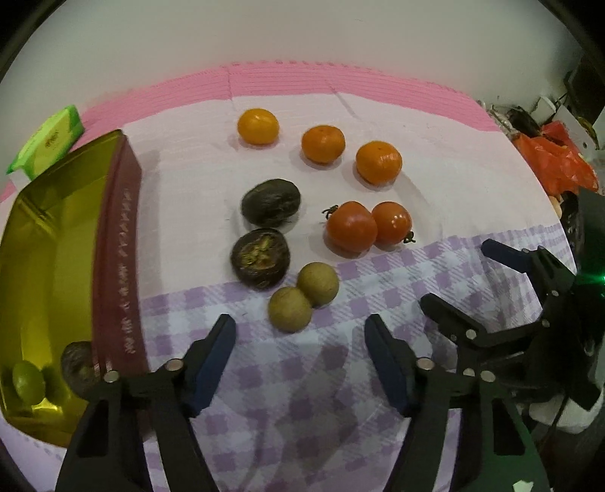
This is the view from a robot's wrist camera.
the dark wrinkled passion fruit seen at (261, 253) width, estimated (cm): 3.4
